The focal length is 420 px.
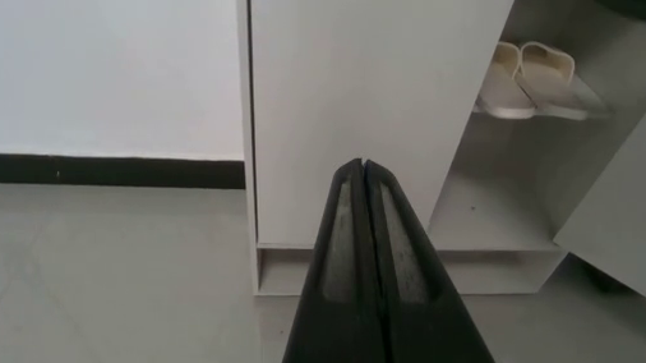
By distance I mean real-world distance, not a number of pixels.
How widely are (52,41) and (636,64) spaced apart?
34.30 inches

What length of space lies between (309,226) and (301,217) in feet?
0.069

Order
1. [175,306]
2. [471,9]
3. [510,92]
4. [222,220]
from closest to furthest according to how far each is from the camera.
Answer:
[471,9]
[510,92]
[175,306]
[222,220]

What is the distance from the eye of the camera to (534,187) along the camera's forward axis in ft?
2.538

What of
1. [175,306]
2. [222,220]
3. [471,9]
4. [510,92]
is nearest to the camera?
[471,9]

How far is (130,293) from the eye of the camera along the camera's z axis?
0.709 metres

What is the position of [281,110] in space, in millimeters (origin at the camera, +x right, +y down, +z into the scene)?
(-45, -76, 453)

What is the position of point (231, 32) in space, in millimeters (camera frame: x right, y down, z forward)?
(-148, -240, 682)

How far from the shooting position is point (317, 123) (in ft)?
1.545

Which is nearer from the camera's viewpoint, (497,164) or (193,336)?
(193,336)

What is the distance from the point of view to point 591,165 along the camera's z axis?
2.047 ft

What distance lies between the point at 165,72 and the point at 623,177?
72.9 cm

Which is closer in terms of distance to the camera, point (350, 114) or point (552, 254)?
point (350, 114)

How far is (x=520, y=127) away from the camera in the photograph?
0.814m

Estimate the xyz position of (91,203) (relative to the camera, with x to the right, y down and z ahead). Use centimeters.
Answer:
(-46.3, 4.5, 83.4)

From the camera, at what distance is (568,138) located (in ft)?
2.241

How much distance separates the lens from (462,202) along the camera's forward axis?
739mm

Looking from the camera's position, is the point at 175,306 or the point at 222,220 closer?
the point at 175,306

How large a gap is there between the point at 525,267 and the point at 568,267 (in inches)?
4.69

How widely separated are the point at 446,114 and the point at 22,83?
0.709 meters

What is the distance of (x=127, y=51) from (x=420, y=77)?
0.509 m

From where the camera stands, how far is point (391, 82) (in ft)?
1.462

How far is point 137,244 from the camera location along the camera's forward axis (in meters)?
0.778
